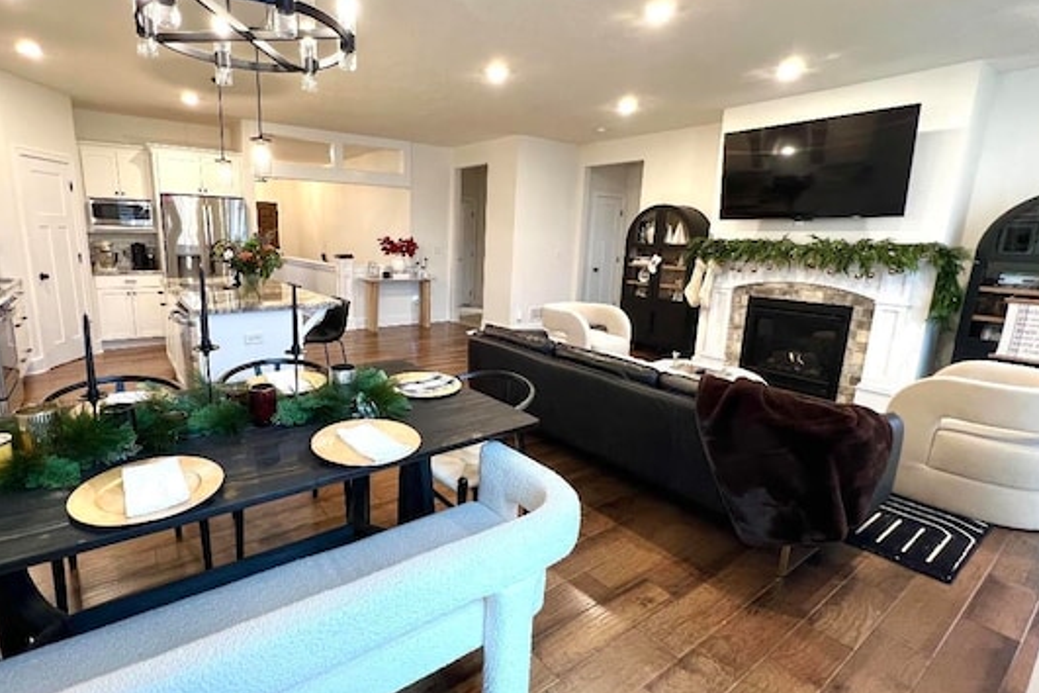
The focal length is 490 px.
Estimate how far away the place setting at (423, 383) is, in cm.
205.9
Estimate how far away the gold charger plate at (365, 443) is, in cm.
151.1
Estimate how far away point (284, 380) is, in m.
1.977
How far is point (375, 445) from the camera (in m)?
1.496
